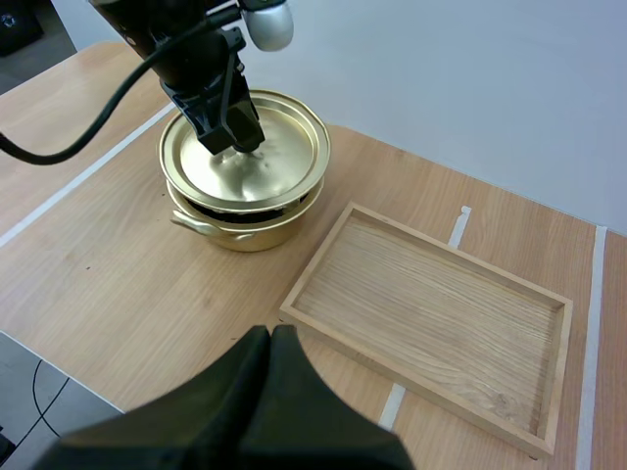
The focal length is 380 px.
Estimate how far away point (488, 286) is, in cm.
40.9
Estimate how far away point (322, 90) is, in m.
0.533
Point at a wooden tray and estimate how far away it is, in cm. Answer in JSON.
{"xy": [431, 294], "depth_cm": 40.1}
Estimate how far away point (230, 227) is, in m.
0.350
